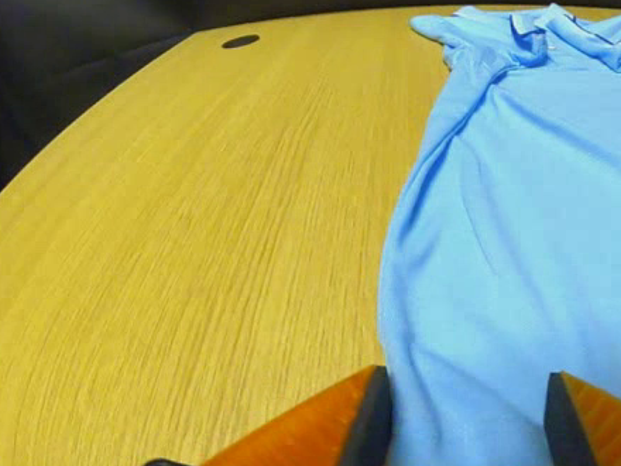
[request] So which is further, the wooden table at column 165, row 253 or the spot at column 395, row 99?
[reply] The spot at column 395, row 99.
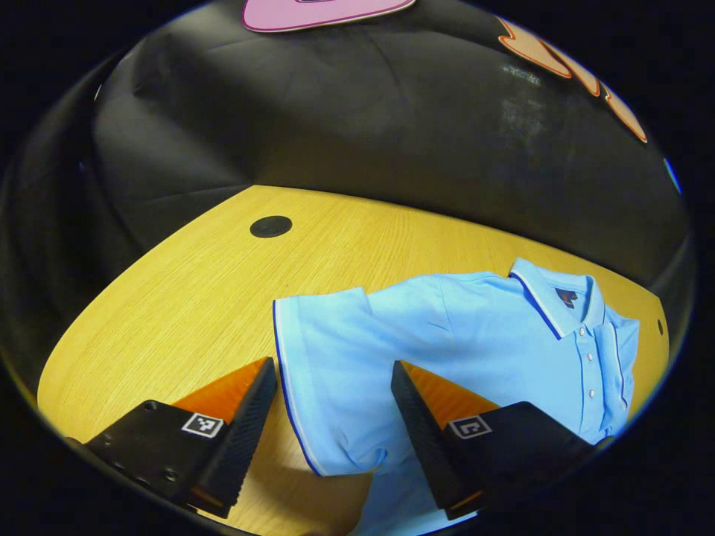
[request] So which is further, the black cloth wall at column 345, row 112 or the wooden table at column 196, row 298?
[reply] The black cloth wall.
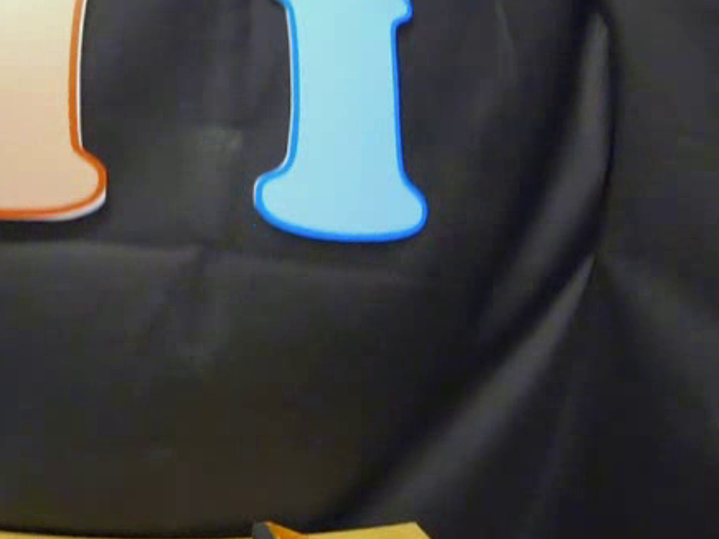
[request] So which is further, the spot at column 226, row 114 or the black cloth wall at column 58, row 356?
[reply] The spot at column 226, row 114.
